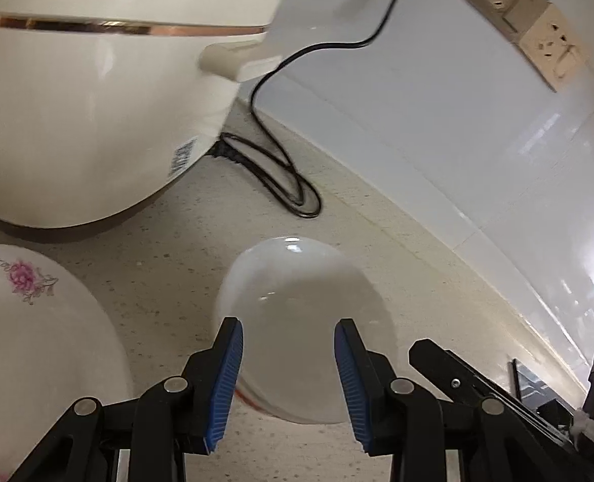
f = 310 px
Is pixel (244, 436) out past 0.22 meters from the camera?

no

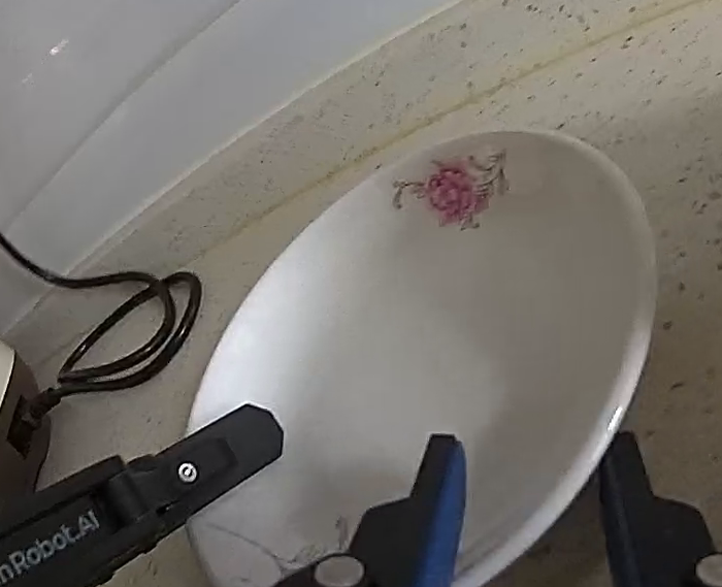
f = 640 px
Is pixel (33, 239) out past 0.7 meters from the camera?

no

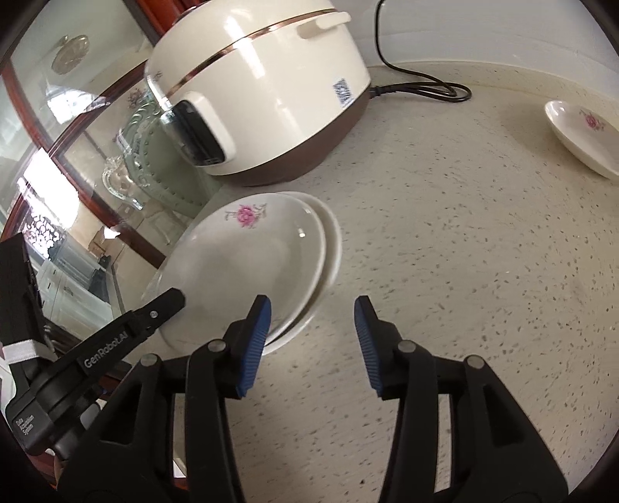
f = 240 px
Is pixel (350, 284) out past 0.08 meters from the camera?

yes

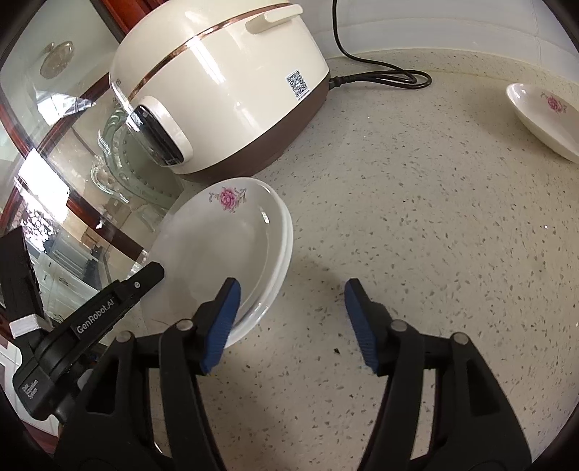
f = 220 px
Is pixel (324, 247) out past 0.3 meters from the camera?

no

